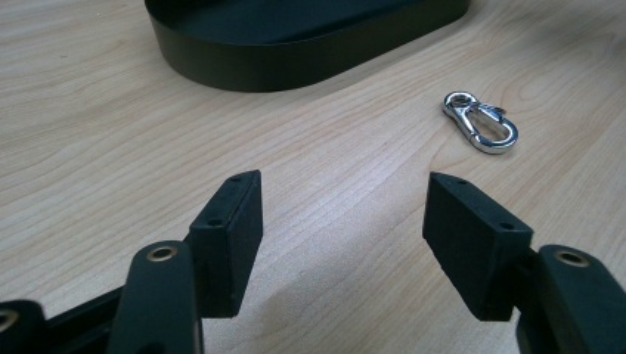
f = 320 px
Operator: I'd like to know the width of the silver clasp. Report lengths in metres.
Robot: Something like 0.02m.
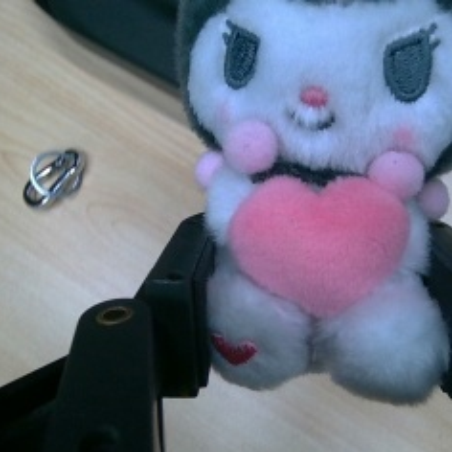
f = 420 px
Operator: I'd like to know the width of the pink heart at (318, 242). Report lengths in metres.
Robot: Something like 0.03m.
